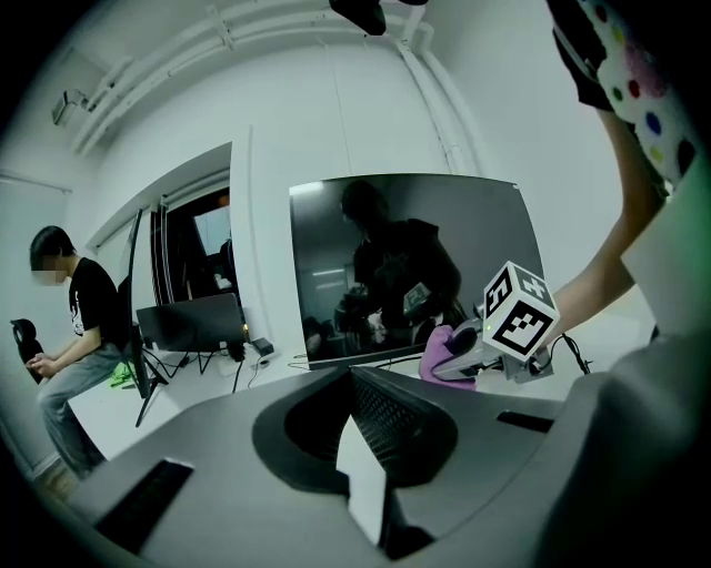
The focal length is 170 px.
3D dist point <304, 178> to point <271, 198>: 6.9in
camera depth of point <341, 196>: 12.2in
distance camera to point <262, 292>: 27.0in
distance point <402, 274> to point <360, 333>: 5.2in
